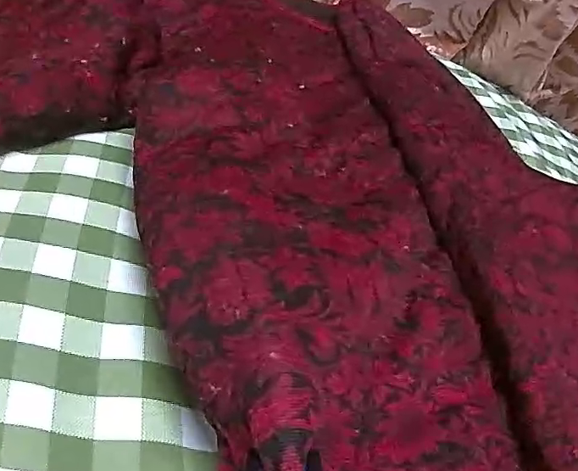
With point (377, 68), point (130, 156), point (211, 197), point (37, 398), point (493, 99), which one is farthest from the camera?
point (493, 99)

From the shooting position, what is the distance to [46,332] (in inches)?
6.21

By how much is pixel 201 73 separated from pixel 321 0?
1.073ft

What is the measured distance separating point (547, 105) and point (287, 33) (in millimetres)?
432

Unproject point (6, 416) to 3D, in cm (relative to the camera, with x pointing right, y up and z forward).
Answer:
(-8.5, -5.1, 13.3)

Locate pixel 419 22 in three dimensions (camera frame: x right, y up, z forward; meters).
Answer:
(0.151, 0.255, 0.567)

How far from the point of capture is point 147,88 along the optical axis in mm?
238

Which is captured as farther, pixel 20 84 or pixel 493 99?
pixel 493 99

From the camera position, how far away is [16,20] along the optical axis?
234 mm

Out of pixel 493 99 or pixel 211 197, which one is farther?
pixel 493 99

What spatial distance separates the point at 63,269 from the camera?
0.177 metres

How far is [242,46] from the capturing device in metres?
0.310

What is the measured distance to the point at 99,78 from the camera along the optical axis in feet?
0.762

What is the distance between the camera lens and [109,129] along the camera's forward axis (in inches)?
9.50

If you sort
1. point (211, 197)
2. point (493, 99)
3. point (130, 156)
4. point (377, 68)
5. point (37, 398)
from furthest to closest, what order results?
point (493, 99), point (377, 68), point (130, 156), point (211, 197), point (37, 398)

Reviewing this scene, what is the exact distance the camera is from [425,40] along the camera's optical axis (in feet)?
1.889

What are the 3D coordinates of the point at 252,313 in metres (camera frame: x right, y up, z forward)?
(-0.012, -0.024, 0.162)

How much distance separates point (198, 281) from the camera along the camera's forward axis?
169mm

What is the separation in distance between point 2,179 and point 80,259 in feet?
0.183

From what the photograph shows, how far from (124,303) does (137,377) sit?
3.0 cm

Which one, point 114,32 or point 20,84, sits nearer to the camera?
point 20,84

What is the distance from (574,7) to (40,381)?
54.6 cm

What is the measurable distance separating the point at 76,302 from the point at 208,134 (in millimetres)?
100
